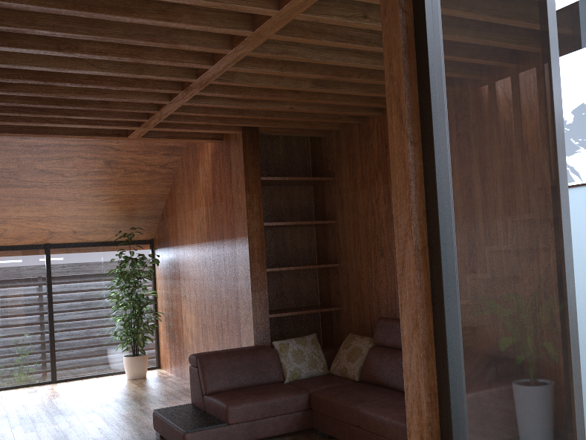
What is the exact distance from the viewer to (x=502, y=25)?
178cm

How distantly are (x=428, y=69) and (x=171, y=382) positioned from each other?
5.69 metres

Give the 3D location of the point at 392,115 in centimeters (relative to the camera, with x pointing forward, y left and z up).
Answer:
(211, -32, 33)

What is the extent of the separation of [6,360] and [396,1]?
6623mm

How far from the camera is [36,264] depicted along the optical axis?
750 centimetres

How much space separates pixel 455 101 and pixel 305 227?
4.17 meters

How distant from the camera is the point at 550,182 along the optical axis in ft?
5.36

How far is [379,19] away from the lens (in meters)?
3.07

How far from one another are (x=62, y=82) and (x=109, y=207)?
365 centimetres

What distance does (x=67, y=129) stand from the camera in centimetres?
526

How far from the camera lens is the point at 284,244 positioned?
19.6 feet

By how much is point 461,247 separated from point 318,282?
4.19 metres

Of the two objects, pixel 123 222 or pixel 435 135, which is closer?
pixel 435 135

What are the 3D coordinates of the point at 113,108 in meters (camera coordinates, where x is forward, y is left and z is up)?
(4.46, 1.18, 0.74)

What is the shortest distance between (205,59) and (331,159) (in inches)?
94.4

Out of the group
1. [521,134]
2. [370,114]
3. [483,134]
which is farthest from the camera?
[370,114]

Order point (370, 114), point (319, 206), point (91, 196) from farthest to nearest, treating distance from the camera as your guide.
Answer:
point (91, 196), point (319, 206), point (370, 114)

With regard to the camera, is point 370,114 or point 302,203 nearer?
point 370,114

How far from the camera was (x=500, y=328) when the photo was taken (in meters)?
1.80

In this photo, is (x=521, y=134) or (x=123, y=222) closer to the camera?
(x=521, y=134)

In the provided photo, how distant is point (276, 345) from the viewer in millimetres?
5095

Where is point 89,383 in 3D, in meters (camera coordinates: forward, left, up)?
(7.32, 2.22, -1.79)

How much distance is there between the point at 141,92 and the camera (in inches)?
168
